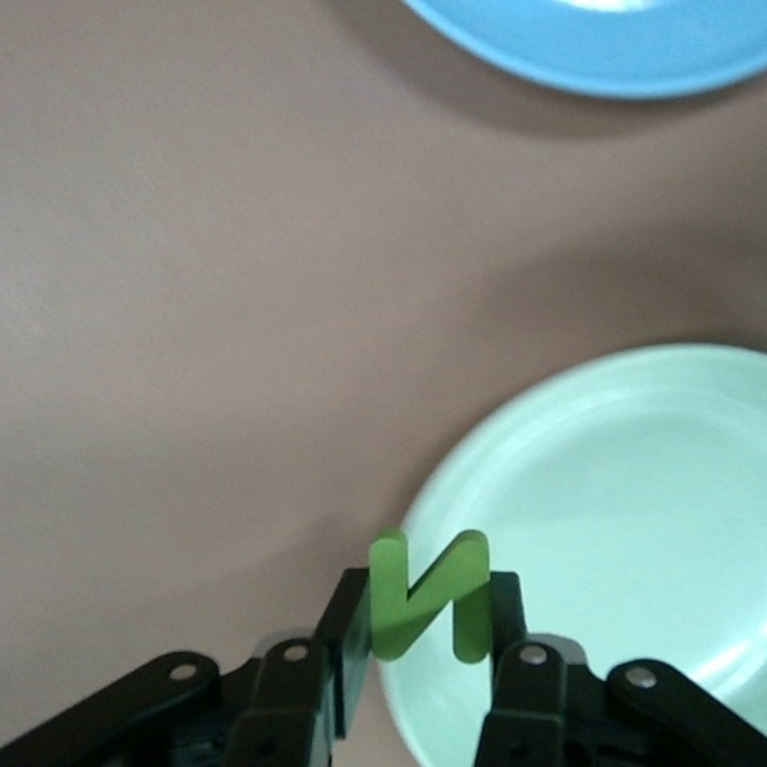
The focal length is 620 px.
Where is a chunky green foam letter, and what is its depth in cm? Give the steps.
Pixel: (405, 611)
Edge pixels: (371, 596), (489, 596)
Size in pixels = 489 - 371 = 118 px
Physical size: about 2.8 cm
Distance = focal length * physical size / size in pixels = 620 * 2.8 / 118 = 14.7 cm
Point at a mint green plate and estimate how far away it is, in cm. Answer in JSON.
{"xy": [703, 510], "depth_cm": 23.0}
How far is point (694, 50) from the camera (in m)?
0.18
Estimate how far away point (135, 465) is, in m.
0.21
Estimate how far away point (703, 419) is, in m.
0.22
